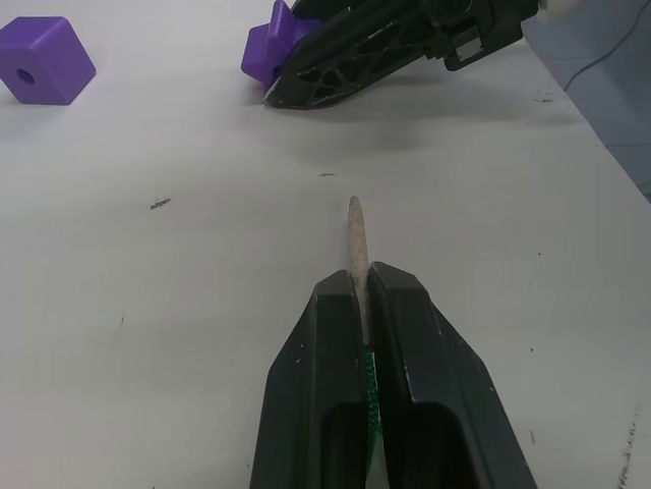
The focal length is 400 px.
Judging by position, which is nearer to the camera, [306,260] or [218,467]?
[218,467]

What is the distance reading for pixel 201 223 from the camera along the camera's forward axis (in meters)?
0.140

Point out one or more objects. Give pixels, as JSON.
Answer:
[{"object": "lace", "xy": [368, 379]}]

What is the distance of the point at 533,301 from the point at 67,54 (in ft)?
0.737

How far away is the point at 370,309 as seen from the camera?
88 mm

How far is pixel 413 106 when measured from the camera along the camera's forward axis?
170 mm

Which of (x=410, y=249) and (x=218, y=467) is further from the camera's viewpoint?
(x=410, y=249)

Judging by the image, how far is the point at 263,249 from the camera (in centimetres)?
12.9

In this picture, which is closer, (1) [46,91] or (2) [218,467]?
(2) [218,467]

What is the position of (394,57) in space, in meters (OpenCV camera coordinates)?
(0.026, -0.070, 0.150)

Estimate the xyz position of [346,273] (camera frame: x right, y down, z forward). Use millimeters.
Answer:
(5, 7, 89)

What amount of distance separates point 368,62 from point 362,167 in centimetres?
4.0

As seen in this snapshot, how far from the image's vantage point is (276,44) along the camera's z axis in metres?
0.158

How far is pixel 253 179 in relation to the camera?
0.494ft

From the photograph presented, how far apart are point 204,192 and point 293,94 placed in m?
0.056

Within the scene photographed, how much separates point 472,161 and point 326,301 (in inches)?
3.98

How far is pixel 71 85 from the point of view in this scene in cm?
19.5

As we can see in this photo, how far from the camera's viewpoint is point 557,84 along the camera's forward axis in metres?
0.171
